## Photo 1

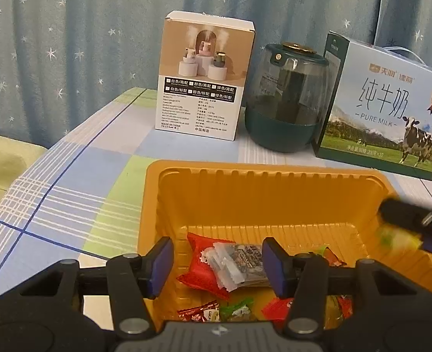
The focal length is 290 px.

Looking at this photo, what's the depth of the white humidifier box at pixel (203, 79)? ~41.9 cm
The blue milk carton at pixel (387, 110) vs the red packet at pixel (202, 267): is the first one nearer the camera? no
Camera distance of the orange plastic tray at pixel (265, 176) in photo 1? ~28.7 cm
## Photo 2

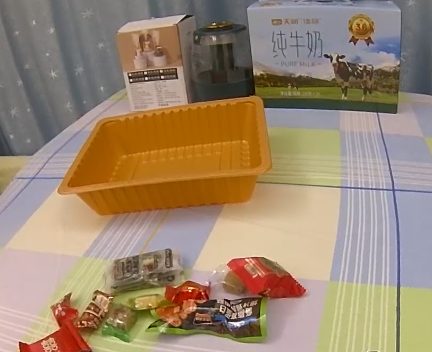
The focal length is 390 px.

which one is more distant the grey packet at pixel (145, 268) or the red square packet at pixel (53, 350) the grey packet
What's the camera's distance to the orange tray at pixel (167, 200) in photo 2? ~51.3 cm
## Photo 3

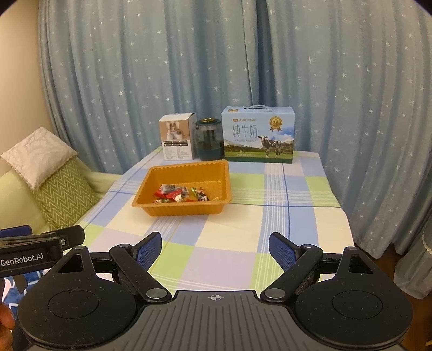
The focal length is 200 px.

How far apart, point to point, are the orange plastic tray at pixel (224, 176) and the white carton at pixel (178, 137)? ~32.7 cm
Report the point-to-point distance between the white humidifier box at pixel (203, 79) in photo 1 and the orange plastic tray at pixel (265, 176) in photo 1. ~20.8 cm
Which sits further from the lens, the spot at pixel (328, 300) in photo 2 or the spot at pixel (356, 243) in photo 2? the spot at pixel (356, 243) in photo 2
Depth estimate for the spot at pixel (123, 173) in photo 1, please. ~36.4 cm
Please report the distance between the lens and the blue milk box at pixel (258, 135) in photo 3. ~74.1 cm
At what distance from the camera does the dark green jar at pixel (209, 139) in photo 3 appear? ~79.7 cm
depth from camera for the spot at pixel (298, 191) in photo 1 ~30.0 cm
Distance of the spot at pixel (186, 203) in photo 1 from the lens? ~29.0 cm
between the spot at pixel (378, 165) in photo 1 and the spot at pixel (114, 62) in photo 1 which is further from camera the spot at pixel (114, 62) in photo 1
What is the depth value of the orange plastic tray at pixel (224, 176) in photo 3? ~61.3 cm
